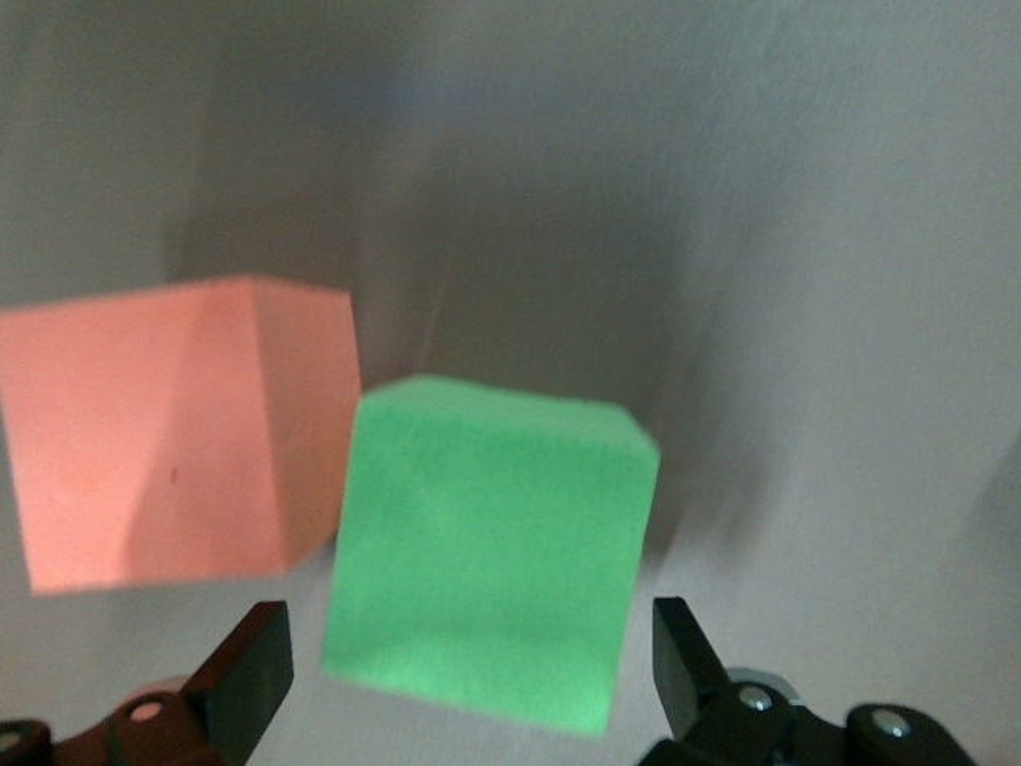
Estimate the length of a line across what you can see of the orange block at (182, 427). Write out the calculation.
Physical size ≈ 6.0 cm
Edges: (170, 286), (195, 578)
Apparent size = √((195 - 170)² + (578 - 286)²) = 293 px
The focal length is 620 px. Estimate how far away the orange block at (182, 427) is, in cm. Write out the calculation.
Distance from the camera = focal length · physical size / apparent size = 620 · 6.0 / 293 = 12.7 cm
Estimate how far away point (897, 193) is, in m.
0.165
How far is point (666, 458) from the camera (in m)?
0.174
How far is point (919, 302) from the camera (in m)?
0.166
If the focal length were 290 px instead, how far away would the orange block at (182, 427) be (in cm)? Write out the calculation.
Distance from the camera = focal length · physical size / apparent size = 290 · 6.0 / 293 = 5.9 cm
